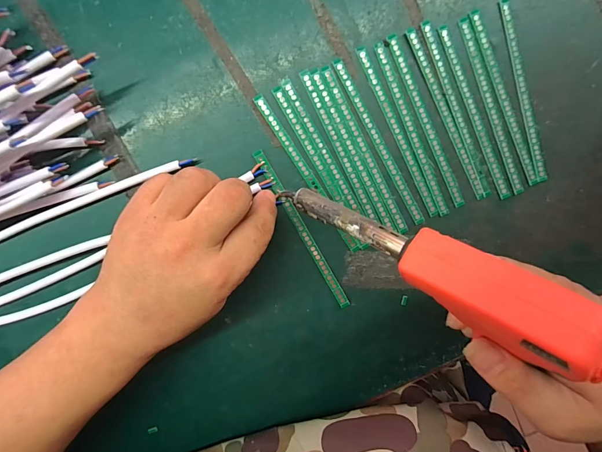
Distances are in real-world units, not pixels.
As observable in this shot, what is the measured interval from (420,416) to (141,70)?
0.313 meters

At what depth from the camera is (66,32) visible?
235 mm

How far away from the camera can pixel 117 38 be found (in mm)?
237

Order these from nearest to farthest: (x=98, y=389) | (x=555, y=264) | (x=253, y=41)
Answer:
(x=98, y=389), (x=253, y=41), (x=555, y=264)

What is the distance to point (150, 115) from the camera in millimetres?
244

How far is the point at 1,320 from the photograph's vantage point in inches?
9.96

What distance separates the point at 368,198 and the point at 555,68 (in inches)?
6.76

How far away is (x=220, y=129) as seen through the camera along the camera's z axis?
0.246 metres

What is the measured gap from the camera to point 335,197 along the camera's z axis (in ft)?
0.835

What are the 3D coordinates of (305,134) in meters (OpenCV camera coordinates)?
(0.003, -0.067, 0.248)

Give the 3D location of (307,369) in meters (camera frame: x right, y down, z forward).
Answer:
(0.006, 0.115, 0.271)

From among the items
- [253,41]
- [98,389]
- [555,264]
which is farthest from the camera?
[555,264]

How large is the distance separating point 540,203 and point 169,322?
11.10 inches

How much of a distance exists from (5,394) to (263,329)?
6.22 inches

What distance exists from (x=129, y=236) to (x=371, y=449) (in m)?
0.210

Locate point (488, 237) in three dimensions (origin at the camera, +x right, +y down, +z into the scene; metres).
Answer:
(0.147, 0.009, 0.266)

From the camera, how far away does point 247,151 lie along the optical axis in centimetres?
24.7

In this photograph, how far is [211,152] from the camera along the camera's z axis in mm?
247

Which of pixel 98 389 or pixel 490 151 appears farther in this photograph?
pixel 490 151

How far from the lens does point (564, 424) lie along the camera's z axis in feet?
0.563

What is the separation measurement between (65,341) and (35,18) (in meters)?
0.218

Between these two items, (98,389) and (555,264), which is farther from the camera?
(555,264)

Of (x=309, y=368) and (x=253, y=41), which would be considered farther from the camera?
(x=309, y=368)
